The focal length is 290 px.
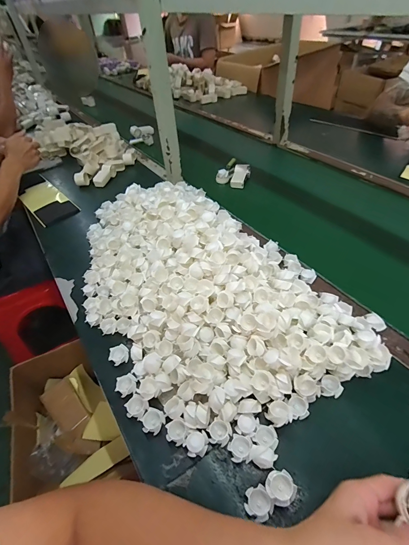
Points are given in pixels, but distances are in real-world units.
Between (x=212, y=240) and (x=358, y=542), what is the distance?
0.417 metres

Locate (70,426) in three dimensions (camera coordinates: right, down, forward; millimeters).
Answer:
(-415, 476, 895)

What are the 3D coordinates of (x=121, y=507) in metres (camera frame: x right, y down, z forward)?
(-0.092, 0.260, 0.320)

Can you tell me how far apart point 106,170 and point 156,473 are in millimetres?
864

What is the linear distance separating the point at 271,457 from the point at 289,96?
102.3 cm

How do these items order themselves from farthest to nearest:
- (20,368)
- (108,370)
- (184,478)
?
(20,368), (108,370), (184,478)

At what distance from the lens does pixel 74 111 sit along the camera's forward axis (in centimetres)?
160.5

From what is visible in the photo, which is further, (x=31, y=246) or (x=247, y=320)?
(x=31, y=246)

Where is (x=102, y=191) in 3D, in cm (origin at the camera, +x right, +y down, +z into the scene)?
(-32.9, -26.3, 93.3)

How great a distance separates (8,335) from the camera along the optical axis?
1160 millimetres

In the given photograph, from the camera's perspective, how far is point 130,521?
1.018 feet

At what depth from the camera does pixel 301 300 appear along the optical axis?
47.5 cm

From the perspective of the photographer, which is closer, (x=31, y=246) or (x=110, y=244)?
(x=110, y=244)

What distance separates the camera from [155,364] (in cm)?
44.5

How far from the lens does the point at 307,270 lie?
1.871ft

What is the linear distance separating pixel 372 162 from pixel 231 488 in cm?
127.2

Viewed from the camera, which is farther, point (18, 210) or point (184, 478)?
point (18, 210)

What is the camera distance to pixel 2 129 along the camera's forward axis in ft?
4.495

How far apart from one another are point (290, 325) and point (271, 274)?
0.124 meters

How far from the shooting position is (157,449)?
0.388 metres

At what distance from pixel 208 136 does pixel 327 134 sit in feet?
3.460

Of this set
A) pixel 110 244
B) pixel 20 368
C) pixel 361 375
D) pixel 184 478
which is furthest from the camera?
pixel 20 368

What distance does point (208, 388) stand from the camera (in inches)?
16.06
